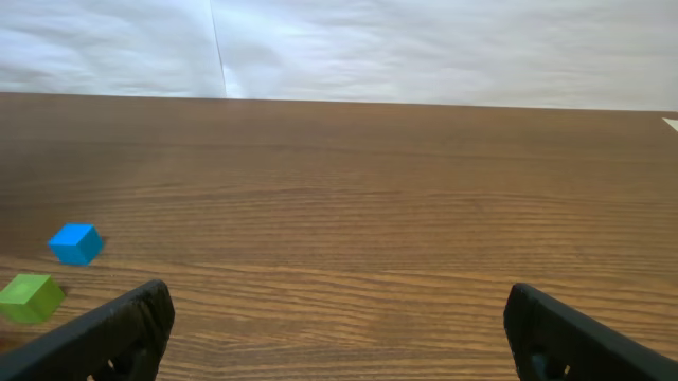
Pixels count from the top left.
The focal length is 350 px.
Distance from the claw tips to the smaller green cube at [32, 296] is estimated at 28 cm.
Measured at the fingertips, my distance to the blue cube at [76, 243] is 31 cm.
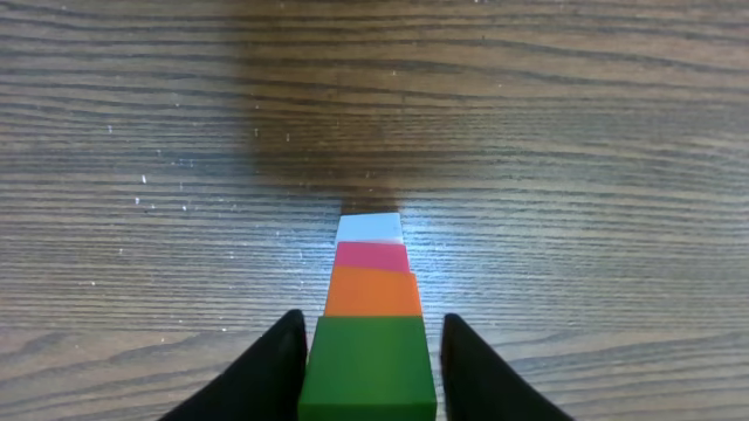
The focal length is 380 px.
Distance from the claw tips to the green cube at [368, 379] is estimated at 3 cm.
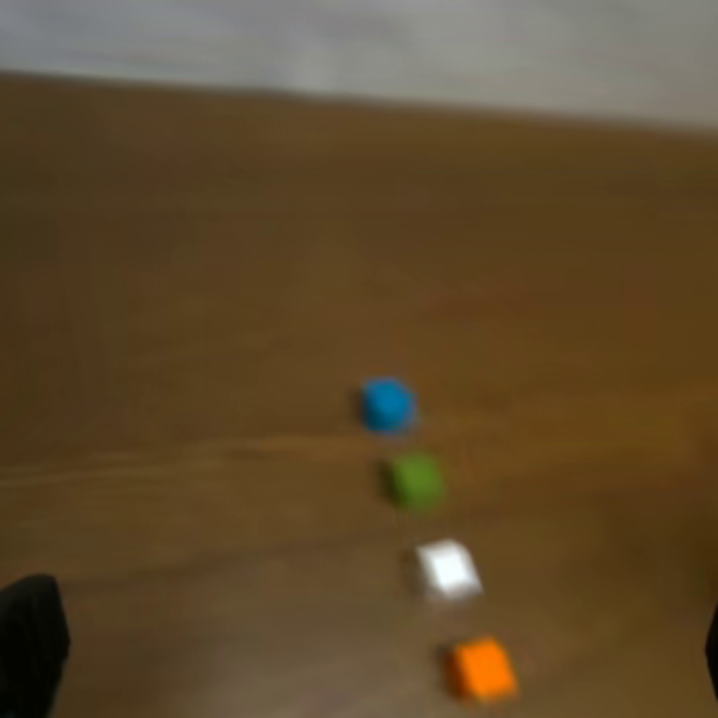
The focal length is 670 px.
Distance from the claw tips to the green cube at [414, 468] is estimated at 34 cm.
